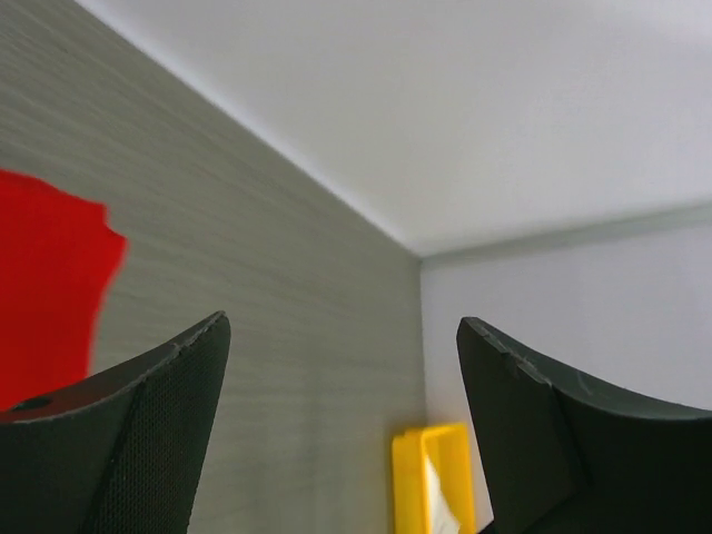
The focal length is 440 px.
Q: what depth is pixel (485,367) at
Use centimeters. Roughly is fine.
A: 12 cm
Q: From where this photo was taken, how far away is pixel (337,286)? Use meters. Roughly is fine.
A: 0.69 m
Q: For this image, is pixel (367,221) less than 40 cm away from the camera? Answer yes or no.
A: no
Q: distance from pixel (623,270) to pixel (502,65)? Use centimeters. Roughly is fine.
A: 58 cm
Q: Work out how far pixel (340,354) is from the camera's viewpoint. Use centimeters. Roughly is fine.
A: 66 cm
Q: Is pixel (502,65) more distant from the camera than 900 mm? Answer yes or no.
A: no
